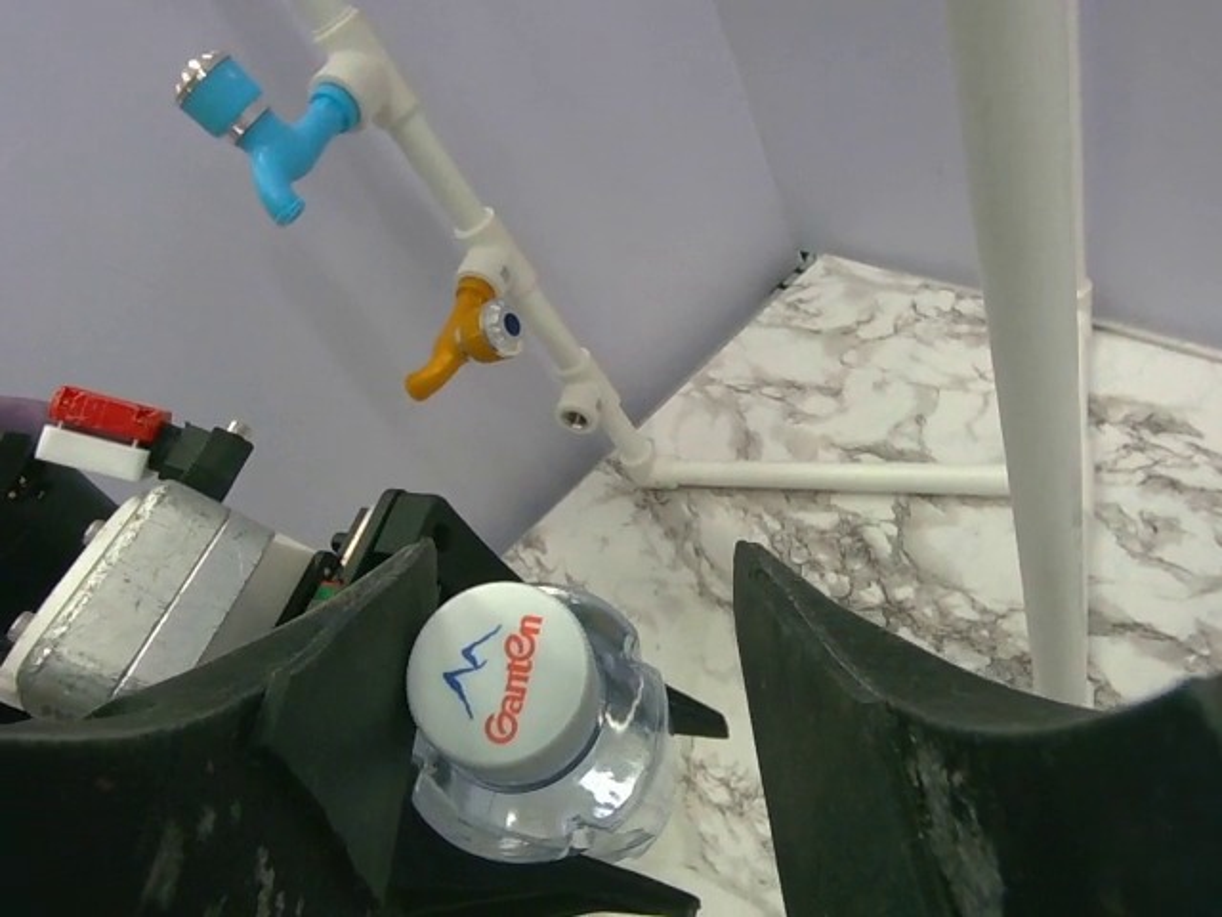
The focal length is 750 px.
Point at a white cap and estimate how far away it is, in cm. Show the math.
Location: (503, 673)
Edges: (504, 583), (504, 782)
Span in the image = 782 - 583 = 199 px
Actual span: about 3.1 cm
Distance = focal length * actual span / span in the image = 750 * 3.1 / 199 = 11.7 cm
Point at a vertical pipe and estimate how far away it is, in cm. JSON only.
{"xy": [1016, 56], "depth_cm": 16.8}
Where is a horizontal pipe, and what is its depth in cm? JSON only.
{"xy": [930, 478], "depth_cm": 60.2}
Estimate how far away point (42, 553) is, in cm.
18.4
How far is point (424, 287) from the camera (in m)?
0.662
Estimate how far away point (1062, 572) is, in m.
0.313
